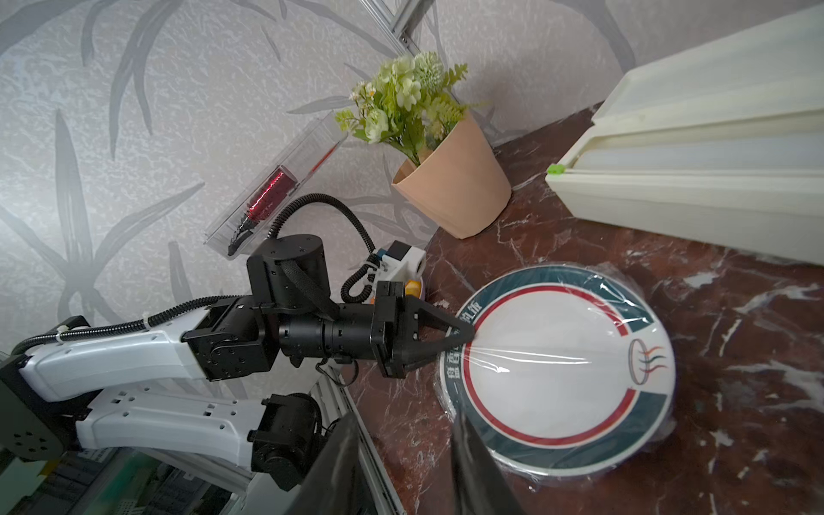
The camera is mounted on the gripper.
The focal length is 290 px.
Q1. How far away is the plastic wrap at pixel <559, 381> from the hand's fingertips? I need it in cm. Tell me briefly.
A1. I'd put it at 19.9 cm.

